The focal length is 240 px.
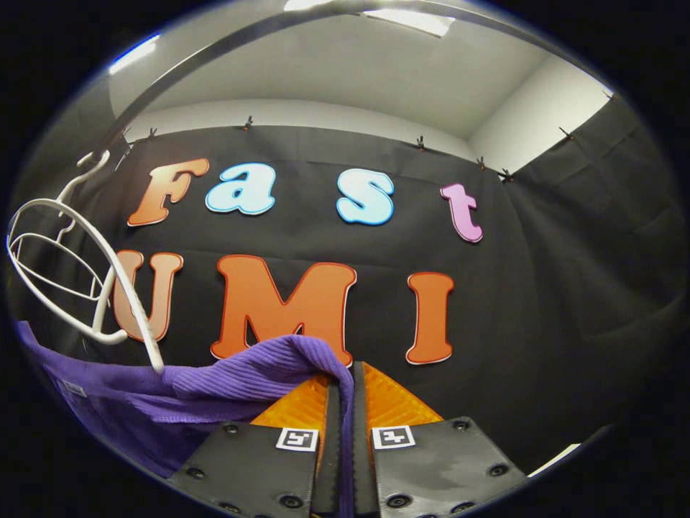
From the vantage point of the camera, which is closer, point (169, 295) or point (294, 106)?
point (169, 295)

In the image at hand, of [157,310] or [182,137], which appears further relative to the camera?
[182,137]

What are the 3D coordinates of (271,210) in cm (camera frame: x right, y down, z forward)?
(-23.0, -17.3, 68.1)

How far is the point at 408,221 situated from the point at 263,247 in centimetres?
47.6

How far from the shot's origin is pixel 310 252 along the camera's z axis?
0.65 meters

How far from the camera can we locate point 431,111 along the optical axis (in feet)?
5.45

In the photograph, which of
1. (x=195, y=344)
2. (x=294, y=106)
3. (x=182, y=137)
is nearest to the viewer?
(x=195, y=344)

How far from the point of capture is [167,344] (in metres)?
0.47

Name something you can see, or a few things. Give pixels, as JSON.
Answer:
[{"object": "rail", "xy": [183, 68]}, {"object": "sweater", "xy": [212, 381]}, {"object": "pale wall", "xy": [528, 108]}]

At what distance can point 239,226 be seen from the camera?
64.0 cm

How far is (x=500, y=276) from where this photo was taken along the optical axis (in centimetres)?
73.2

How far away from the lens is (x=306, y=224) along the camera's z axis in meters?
0.69

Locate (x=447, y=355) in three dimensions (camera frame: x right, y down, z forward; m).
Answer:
(0.310, 0.326, 0.590)

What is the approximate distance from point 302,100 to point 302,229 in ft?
5.78

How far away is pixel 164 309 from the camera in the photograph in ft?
1.65

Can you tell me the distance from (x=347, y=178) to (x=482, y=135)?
1.99 m

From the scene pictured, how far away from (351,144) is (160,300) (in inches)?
38.22

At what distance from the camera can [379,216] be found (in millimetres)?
736
